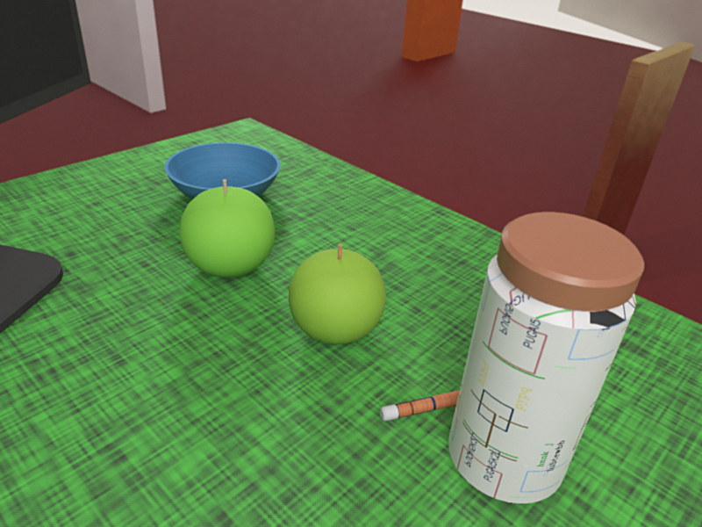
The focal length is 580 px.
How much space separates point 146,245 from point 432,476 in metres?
0.29

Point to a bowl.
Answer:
(222, 166)

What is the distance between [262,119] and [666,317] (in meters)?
2.37

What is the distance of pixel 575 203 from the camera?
2088 mm

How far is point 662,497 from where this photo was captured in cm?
30.0

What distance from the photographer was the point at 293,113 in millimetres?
2687

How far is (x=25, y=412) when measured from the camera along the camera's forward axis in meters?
0.32

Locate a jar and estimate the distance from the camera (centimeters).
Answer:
(540,351), 23.3 centimeters

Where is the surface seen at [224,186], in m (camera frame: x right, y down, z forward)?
(-0.090, -0.054, 0.409)

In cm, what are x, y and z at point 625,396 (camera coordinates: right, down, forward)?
(17.0, 8.2, 35.9)

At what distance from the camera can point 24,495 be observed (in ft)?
0.92

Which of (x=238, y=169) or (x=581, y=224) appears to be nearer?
(x=581, y=224)

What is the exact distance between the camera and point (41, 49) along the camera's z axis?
18.33 inches

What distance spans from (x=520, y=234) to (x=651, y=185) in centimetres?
231.1

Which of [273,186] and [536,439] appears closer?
[536,439]

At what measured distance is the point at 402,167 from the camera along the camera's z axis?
2.26 meters

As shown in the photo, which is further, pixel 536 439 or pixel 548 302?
pixel 536 439

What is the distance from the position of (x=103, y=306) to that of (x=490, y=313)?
0.28 meters

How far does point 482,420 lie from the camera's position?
10.64 inches
